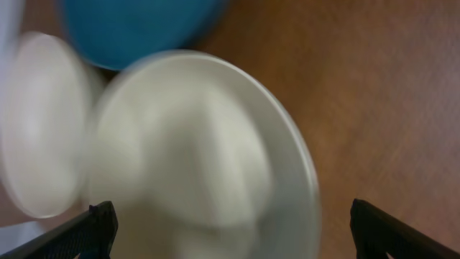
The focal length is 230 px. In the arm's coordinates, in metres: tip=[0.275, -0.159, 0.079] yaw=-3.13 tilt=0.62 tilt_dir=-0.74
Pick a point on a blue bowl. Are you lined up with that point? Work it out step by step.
Blue bowl: pixel (120, 29)
Going straight down, the gripper lands at: (283, 173)
Offset right in the picture ≈ -0.175 m
Offset up in the picture ≈ 0.136 m
Picture right, in the arm's axes = (cos(yaw), sin(yaw)) = (cos(-3.13), sin(-3.13)) = (-1.000, -0.012)
Picture up, in the arm's axes = (-sin(yaw), cos(yaw)) = (0.012, -1.000)
Move = offset right × picture right + offset up × picture up = -0.175 × (-1.000, -0.012) + 0.136 × (0.012, -1.000) = (0.177, -0.134) m
Target = tip + move = (0.275, -0.159) + (0.177, -0.134) = (0.452, -0.293) m
Distance to move = √(0.177² + (-0.134)²) = 0.222 m
Lined up (within 0.02 m)? 0.222 ≥ 0.02, so no
